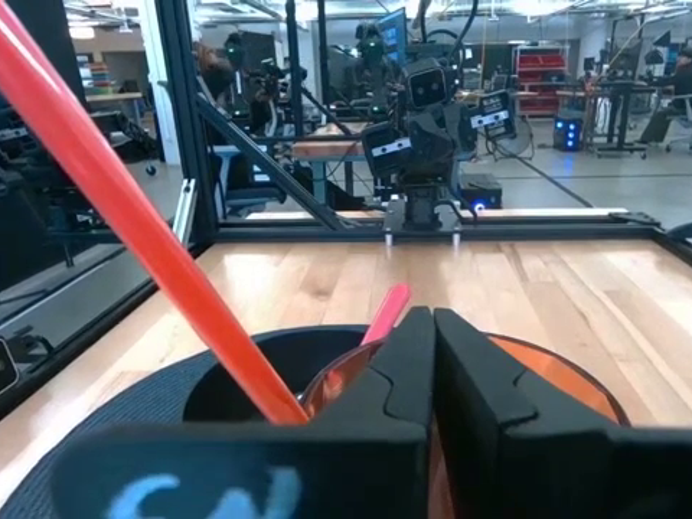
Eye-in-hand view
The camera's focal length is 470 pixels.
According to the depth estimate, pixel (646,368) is 394 millimeters from the camera.
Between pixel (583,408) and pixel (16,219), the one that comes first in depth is pixel (583,408).
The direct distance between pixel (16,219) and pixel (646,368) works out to 2979 millimeters.
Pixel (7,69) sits 68 millimeters from the camera.
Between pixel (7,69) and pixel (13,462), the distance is 398 millimeters.
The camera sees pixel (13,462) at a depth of 364 millimeters.
